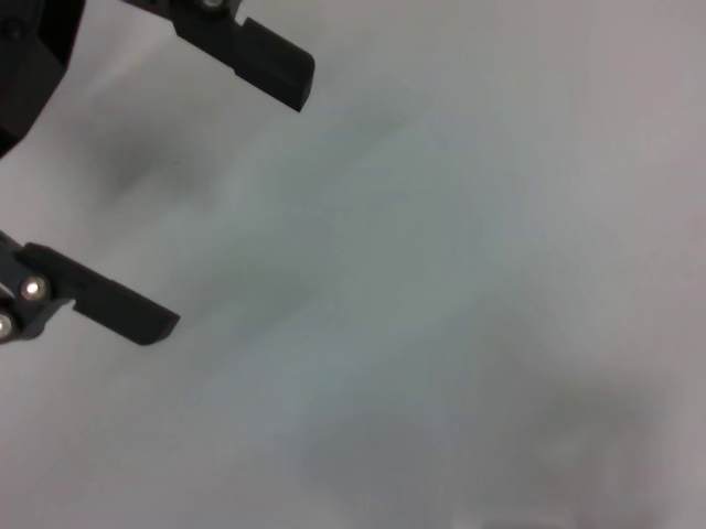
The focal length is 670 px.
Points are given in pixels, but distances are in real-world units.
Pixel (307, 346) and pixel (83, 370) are 7.8 cm apart.
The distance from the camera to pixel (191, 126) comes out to 23.2 cm.
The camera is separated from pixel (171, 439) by 21.7 cm.
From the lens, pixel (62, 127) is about 24.2 cm away.
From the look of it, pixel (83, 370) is 22.7 cm from the camera.
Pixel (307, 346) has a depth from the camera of 21.3 cm.
